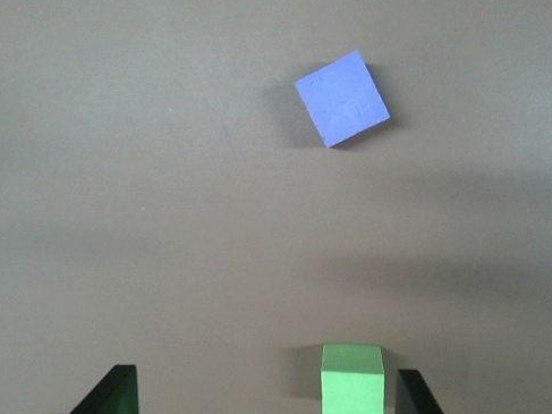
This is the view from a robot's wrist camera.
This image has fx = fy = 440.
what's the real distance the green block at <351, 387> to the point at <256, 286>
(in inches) roughly 6 in
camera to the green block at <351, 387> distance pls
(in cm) I'd say 41 cm.
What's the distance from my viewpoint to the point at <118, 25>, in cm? The point at <118, 25> sits about 45 cm away.
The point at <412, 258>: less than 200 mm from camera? no
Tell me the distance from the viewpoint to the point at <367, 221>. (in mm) Looks like 443 mm.
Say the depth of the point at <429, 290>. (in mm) Estimated at 445 mm.
